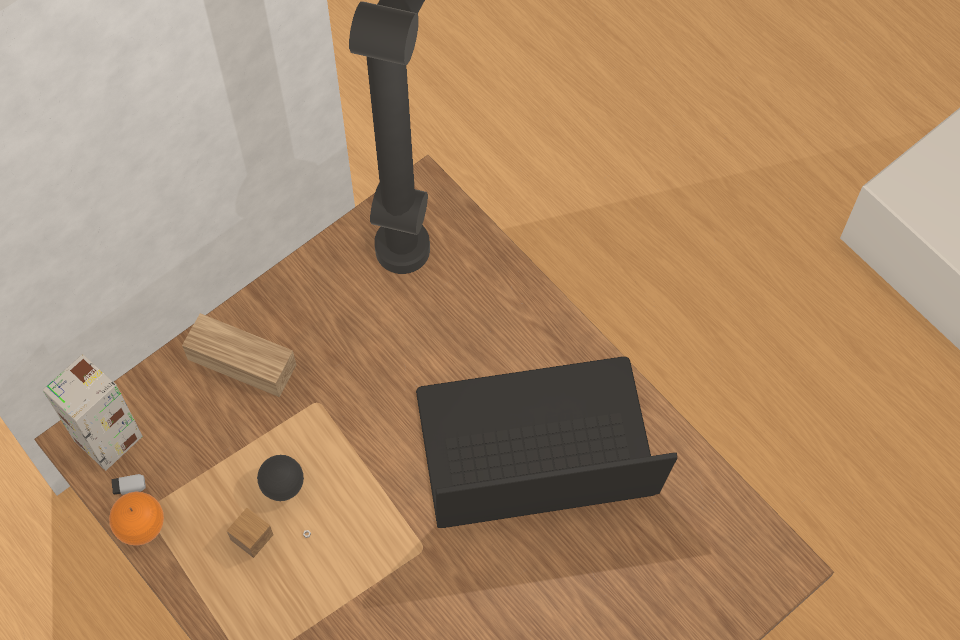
1. distance camera the laptop at pixel 537,440
Around 2.38 metres
2. What is the depth value of the ball at pixel 280,477?
Around 2.30 metres
3. i need the depth for the cube at pixel 250,532
Around 2.29 metres
4. Okay, how far behind the block at pixel 239,355 does the point at 866,250 sit?
Around 1.00 metres
5. Need depth of the point at 315,150 from the camera.
Around 2.91 metres
6. How much more depth does the point at 710,440 have than the point at 402,70?
Around 1.21 metres
7. From this vantage point, how far off is the point at 143,504?
Around 2.28 metres
